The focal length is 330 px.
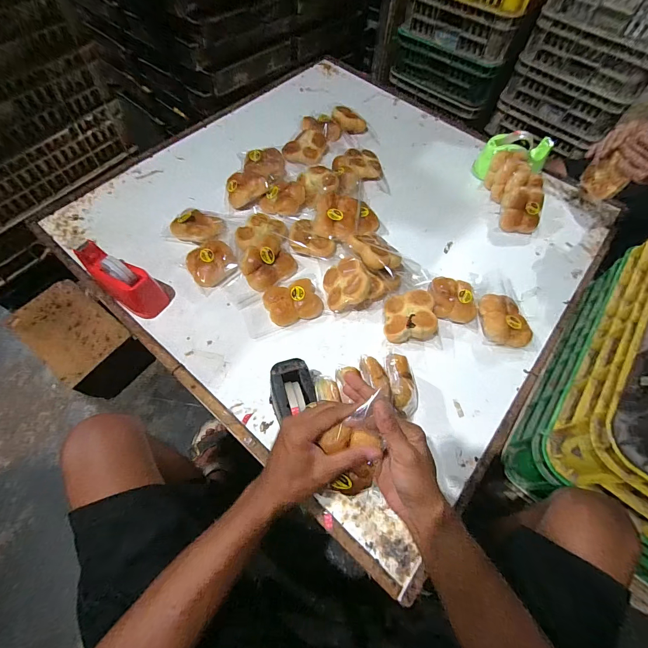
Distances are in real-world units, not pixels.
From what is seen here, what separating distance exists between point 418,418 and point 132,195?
93.2cm

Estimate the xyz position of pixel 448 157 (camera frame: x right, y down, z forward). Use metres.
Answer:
(0.401, -0.535, 1.063)

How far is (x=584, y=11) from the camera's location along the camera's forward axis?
3.254 feet

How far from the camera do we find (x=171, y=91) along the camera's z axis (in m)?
1.18

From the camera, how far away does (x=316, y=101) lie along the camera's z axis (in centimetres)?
115.6

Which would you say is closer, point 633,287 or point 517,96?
point 633,287

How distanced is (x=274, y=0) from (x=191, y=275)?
91.2 centimetres

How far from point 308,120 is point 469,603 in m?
1.20

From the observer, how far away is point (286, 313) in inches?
28.96

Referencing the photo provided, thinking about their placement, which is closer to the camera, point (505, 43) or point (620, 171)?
point (620, 171)

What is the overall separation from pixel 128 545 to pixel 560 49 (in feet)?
5.50

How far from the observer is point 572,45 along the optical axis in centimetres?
105.8

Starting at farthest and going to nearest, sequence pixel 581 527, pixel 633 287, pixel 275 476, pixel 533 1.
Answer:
pixel 533 1 → pixel 633 287 → pixel 581 527 → pixel 275 476

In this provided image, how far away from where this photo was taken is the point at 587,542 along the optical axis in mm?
386

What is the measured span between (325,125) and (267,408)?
89.4 centimetres

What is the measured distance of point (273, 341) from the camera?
2.378 ft

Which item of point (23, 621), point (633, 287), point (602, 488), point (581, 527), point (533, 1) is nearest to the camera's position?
point (581, 527)

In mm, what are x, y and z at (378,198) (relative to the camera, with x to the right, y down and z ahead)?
(156, -361, 946)

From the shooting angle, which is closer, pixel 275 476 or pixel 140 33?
pixel 275 476

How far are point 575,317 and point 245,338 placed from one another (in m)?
0.74

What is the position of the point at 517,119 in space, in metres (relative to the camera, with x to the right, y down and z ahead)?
(0.750, -0.790, 1.279)

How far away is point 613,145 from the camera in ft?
2.38

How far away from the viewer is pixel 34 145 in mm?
790
